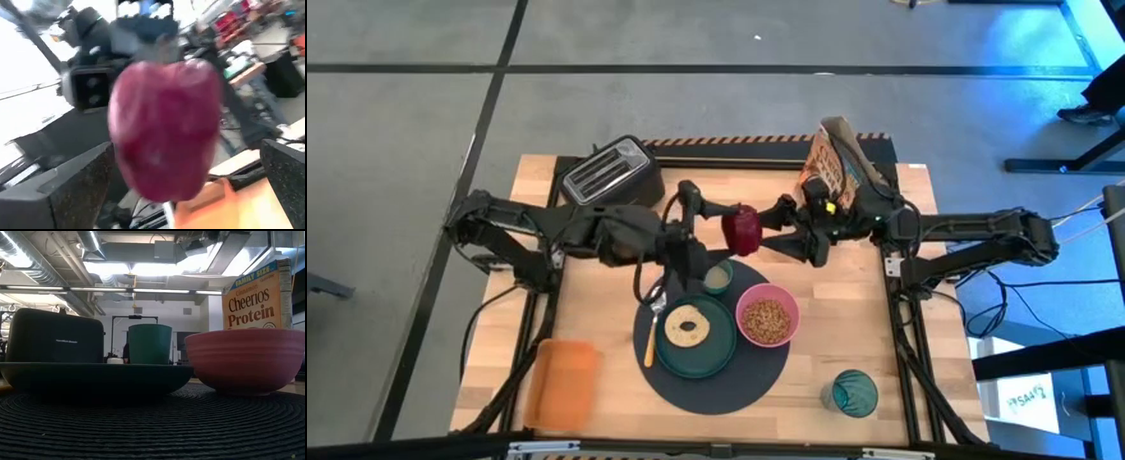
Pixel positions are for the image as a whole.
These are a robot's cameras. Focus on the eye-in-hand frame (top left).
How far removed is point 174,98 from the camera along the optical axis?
87 millimetres

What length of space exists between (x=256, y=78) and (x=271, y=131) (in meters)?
1.46

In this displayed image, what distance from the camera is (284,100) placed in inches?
102.61

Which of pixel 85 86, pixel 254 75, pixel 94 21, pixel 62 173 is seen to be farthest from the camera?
pixel 254 75

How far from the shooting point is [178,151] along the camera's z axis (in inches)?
3.57

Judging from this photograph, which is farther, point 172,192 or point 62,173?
point 172,192

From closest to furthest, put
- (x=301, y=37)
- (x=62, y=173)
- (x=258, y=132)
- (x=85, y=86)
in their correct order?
(x=62, y=173), (x=85, y=86), (x=258, y=132), (x=301, y=37)

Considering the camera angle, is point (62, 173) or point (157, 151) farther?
point (157, 151)

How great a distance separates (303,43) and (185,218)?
3.67 m

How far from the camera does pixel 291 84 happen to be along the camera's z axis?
2432 mm

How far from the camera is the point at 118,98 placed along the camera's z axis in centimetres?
9.6

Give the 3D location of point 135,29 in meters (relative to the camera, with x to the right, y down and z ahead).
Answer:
(-0.015, -0.076, 0.186)

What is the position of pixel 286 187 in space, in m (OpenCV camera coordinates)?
(0.056, 0.030, 0.081)

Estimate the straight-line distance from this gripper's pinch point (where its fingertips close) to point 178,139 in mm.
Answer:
22

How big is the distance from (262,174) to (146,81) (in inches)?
25.35

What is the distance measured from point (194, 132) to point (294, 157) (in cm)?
4.0

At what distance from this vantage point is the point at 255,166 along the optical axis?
0.65 m

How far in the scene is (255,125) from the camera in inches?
22.09

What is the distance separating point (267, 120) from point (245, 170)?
199 millimetres

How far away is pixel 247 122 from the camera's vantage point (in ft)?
1.85

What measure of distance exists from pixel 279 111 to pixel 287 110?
66.2 cm

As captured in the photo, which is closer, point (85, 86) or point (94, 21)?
point (85, 86)

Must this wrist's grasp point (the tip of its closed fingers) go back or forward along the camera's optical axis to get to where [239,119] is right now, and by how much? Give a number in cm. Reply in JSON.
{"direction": "forward", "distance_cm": 46.0}

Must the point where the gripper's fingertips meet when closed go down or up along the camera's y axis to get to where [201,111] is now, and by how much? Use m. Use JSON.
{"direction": "up", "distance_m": 0.019}

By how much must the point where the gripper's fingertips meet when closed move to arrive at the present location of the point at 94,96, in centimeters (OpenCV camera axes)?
(-7.9, -3.7, 11.5)

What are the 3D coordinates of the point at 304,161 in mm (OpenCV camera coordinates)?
(57, 18, 72)

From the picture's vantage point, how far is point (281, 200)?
0.278 feet
